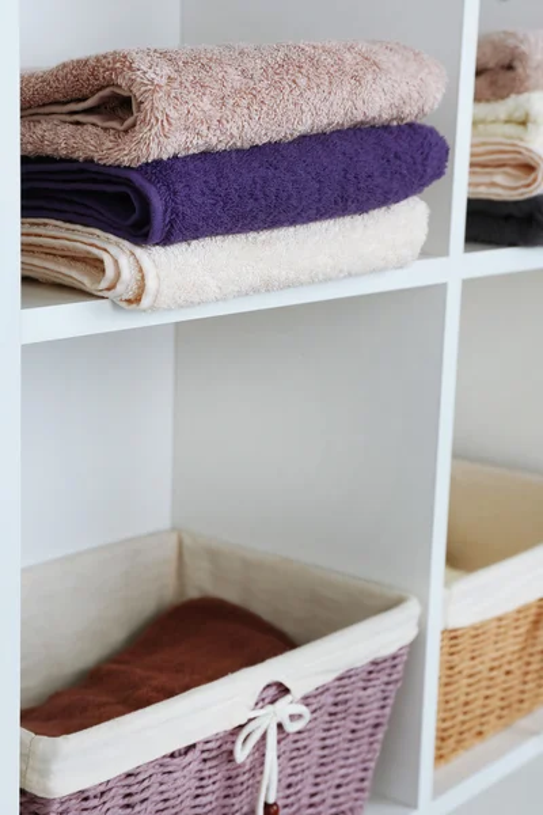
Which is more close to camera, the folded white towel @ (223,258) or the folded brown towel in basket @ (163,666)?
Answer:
the folded white towel
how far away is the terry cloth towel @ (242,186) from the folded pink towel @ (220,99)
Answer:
about 0.06m
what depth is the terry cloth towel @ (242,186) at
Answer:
about 1.26m
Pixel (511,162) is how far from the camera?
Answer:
about 1.63m
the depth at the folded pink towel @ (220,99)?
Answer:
about 1.23m
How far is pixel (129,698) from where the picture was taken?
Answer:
about 1.50m
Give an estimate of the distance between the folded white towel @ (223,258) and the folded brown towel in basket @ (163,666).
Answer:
about 0.45m
